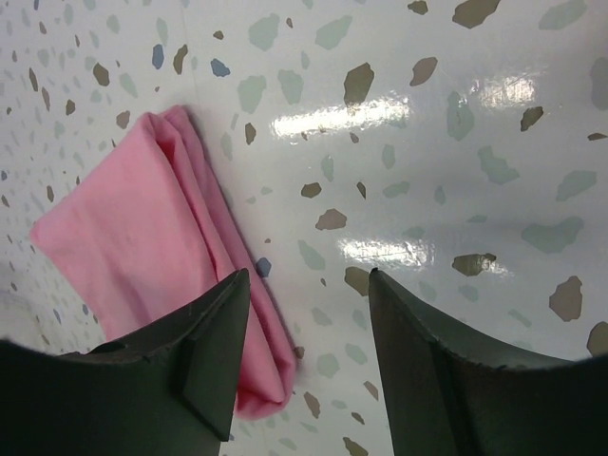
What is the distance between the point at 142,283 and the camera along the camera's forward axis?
0.284 meters

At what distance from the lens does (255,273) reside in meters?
0.250

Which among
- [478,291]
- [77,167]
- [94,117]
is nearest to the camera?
[478,291]

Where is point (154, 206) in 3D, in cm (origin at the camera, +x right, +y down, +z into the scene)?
(-10.1, -1.8, 24.0)

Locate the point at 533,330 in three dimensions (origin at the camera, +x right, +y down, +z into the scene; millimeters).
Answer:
(101, 44, 168)

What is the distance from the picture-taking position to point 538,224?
0.509 ft

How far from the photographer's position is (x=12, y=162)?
416mm

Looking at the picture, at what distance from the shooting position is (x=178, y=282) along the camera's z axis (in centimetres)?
25.5

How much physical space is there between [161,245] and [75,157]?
0.544 feet

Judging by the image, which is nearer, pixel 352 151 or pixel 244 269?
pixel 244 269

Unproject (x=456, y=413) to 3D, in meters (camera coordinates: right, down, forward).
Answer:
(0.024, 0.029, 0.061)

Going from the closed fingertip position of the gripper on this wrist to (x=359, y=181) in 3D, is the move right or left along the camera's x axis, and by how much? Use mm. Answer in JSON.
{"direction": "right", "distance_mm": 26}

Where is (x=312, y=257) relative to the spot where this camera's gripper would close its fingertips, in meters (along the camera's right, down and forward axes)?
(0.002, -0.003, 0.076)

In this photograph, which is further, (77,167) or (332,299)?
(77,167)

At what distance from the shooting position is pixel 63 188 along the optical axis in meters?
0.370

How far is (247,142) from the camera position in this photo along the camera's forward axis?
8.89 inches

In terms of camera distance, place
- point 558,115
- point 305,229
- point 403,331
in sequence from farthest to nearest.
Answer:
point 305,229
point 558,115
point 403,331

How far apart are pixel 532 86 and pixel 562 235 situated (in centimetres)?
6.1

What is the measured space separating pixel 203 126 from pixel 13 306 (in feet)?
1.738

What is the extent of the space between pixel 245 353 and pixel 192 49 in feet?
0.626

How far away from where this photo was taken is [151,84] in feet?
0.842

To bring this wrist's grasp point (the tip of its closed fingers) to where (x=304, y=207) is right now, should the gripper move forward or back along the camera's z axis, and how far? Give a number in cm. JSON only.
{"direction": "forward", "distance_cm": 6.8}

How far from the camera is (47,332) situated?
517 millimetres

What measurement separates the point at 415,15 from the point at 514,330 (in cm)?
14.8

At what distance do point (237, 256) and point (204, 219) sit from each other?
0.033 meters

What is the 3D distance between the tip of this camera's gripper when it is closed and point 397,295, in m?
0.047

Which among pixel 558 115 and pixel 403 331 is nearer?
pixel 403 331
